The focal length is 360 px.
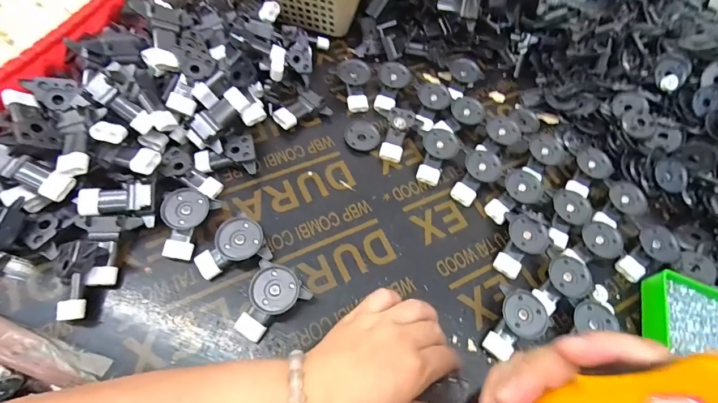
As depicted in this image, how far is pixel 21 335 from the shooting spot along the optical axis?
11.98 inches

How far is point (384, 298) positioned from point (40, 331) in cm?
29.6

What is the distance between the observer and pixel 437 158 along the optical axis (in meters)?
0.431

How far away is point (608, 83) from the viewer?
50.1 centimetres

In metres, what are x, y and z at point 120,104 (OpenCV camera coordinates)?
(-0.235, -0.095, 0.358)

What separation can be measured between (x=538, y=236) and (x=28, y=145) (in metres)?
0.502

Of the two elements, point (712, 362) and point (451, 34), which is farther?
point (451, 34)

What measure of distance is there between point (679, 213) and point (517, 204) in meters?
0.218

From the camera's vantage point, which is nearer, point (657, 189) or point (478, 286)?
point (478, 286)

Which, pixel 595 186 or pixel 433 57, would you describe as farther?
pixel 433 57

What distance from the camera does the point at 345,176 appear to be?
427 millimetres

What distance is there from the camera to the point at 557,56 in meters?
0.508

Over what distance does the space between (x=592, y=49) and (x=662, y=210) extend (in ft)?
0.747

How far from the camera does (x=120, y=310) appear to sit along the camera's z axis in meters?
0.332

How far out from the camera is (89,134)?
34.0 centimetres

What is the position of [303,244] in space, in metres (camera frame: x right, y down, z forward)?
(-0.059, 0.045, 0.384)

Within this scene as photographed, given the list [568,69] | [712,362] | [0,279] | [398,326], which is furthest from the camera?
[568,69]

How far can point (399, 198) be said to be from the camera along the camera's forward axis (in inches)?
16.68

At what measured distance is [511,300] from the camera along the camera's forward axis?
1.157 ft

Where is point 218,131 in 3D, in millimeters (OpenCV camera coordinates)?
(-149, -74, 386)

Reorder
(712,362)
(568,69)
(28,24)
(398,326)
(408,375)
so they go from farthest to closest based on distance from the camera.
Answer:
(568,69)
(28,24)
(398,326)
(408,375)
(712,362)

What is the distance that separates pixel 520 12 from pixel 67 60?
1.828 ft

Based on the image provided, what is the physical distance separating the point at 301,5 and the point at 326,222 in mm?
307
